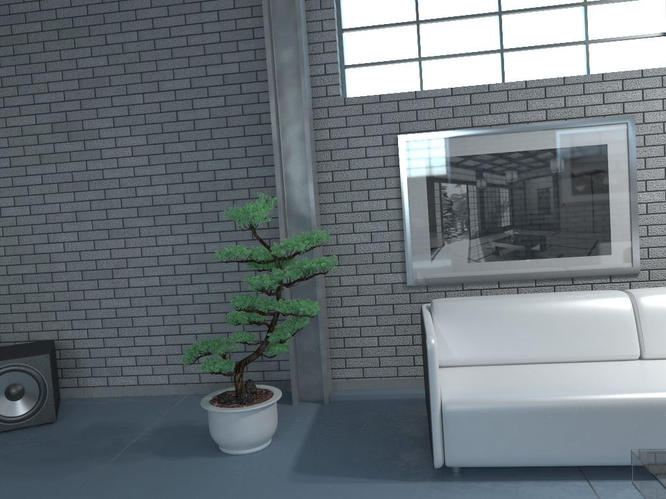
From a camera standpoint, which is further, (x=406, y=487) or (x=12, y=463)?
(x=12, y=463)

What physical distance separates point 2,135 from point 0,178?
0.31 meters

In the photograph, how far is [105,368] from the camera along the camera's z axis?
4.24m

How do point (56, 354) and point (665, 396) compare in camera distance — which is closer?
point (665, 396)

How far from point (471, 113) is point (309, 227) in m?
1.29

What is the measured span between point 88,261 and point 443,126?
2.69 meters

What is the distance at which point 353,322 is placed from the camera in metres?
3.98

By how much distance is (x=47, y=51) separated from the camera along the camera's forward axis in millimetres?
4114

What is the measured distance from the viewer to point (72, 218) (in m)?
4.19

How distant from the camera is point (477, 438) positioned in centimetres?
254

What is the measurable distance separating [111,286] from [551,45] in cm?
350

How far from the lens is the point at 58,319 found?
4255mm

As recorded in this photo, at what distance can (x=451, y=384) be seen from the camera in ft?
9.09

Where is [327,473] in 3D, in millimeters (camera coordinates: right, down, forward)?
(-26, 1069, 2752)

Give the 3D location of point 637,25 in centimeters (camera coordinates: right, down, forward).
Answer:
(200, -148, 380)

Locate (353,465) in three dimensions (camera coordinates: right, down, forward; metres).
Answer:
(0.10, 1.06, 2.82)

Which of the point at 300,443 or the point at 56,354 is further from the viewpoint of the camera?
the point at 56,354

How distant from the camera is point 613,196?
3.69 meters

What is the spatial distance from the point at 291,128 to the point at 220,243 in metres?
0.97

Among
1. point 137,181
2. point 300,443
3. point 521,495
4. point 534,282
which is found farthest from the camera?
point 137,181

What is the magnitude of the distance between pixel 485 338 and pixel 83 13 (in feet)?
11.4

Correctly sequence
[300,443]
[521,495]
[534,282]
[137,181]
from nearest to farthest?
[521,495] < [300,443] < [534,282] < [137,181]

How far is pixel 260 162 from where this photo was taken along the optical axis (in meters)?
3.98
